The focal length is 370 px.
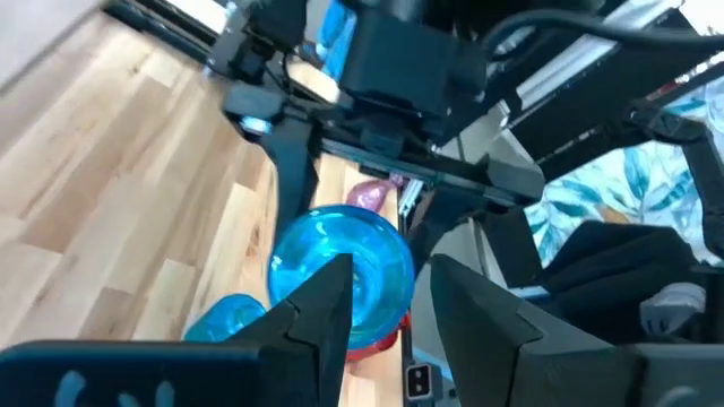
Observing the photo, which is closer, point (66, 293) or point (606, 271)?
point (66, 293)

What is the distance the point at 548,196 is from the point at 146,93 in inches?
91.62

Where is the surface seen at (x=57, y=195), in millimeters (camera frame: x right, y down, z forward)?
(-325, -12, 383)

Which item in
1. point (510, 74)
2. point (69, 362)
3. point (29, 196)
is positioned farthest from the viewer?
point (510, 74)

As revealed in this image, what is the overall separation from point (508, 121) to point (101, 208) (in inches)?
162.18

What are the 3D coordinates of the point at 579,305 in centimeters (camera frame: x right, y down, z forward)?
(63.1, 29.0, 106.5)

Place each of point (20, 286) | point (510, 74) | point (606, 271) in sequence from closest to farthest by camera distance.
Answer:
point (20, 286) < point (510, 74) < point (606, 271)

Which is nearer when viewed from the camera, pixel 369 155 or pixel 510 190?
pixel 510 190

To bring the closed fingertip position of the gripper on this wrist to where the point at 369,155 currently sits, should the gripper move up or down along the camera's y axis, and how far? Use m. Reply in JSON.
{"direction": "up", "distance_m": 0.049}

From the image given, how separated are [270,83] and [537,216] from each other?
7.099 ft

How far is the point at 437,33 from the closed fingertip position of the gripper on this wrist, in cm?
10.0

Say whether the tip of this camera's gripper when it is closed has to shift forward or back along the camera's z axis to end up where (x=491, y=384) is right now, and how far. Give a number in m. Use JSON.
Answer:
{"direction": "back", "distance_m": 0.040}

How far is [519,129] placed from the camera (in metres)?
3.766

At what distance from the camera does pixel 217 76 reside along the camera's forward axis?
2.019ft

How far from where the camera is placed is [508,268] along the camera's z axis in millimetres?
2477

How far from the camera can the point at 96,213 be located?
1.306 feet

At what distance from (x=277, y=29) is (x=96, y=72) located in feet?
0.829

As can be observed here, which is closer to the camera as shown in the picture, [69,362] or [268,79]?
[69,362]

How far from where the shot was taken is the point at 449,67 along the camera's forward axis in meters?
0.152

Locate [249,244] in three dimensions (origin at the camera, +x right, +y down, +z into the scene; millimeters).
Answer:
(-155, 51, 496)

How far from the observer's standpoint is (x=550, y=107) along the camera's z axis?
3502 millimetres

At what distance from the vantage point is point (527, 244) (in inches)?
94.19

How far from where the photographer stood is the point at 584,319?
1.067 meters

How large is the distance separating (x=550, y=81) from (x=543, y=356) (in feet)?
13.368

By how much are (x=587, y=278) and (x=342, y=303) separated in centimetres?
119.2

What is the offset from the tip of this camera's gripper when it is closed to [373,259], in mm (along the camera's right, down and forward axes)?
(-6, 6, 65)

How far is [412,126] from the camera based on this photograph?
19.5cm
